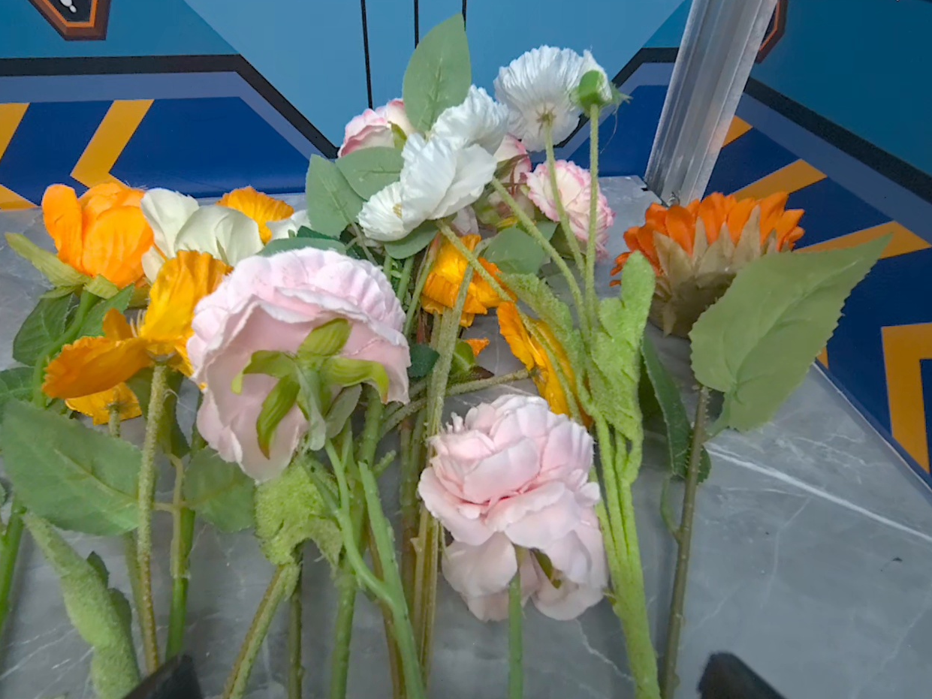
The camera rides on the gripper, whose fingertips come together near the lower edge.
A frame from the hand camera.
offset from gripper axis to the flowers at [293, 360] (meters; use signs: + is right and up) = (-0.047, 0.024)
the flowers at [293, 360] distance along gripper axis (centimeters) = 8.4
